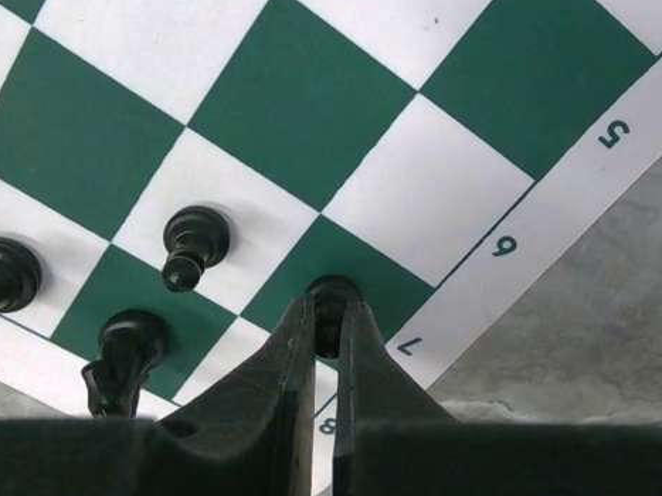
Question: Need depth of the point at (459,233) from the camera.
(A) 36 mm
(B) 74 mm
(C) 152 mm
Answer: C

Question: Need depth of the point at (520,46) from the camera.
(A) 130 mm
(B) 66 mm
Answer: A

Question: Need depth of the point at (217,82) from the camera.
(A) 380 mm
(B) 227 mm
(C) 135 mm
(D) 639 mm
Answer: C

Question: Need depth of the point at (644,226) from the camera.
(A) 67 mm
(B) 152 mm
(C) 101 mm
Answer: B

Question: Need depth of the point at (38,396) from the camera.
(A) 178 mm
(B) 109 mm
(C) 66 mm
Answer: A

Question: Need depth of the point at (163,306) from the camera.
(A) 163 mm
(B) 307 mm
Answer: A

